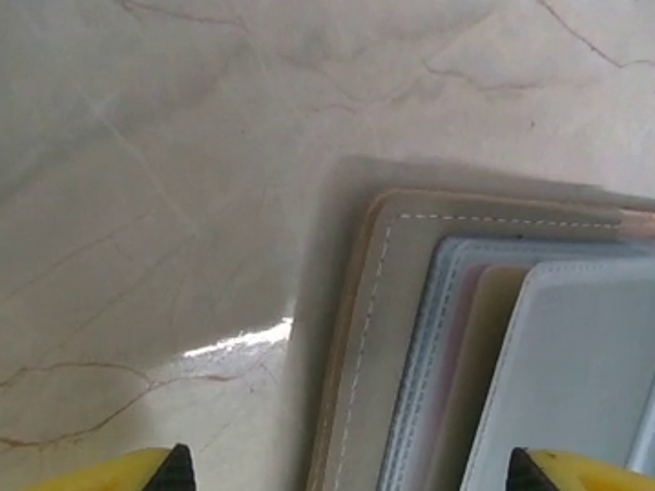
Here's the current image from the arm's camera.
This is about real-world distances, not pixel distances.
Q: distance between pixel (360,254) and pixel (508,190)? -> Approximately 3.1 cm.
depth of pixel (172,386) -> Approximately 10.2 cm.
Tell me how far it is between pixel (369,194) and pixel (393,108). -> Approximately 1.3 cm.
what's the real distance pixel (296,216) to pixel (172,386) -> Approximately 3.0 cm.
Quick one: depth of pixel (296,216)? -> Approximately 10.3 cm.
